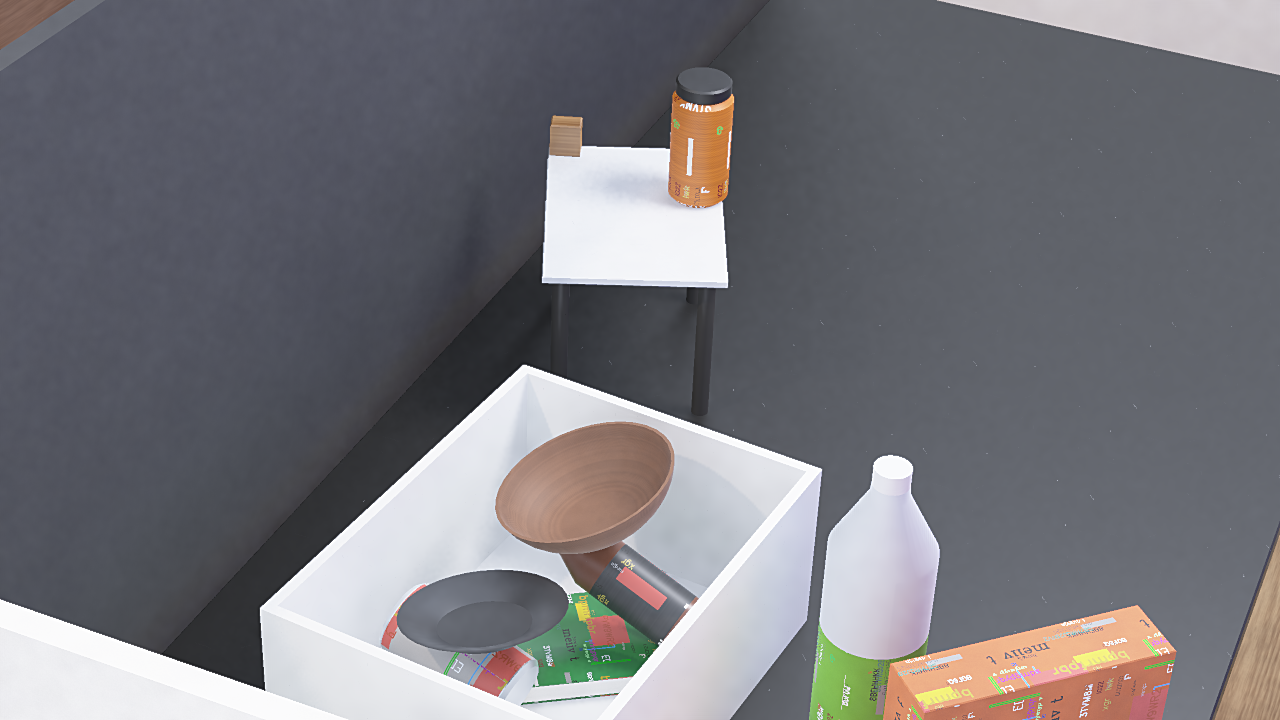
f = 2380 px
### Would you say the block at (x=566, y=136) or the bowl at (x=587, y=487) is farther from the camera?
The block.

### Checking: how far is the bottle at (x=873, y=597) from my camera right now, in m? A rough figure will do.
About 1.8 m.

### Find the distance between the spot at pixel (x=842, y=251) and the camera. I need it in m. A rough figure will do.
About 2.7 m.

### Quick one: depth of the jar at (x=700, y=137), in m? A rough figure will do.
About 2.4 m.

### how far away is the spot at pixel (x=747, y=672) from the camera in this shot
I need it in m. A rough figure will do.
About 2.0 m.

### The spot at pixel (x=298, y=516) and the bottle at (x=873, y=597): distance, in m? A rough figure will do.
About 0.6 m.

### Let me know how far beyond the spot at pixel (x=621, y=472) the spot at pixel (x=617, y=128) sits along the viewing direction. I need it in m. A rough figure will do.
About 0.8 m.

